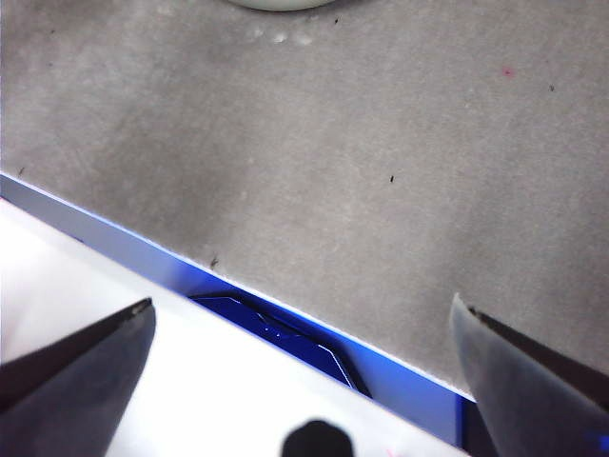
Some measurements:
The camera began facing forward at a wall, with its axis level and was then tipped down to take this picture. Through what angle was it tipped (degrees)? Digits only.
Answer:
72
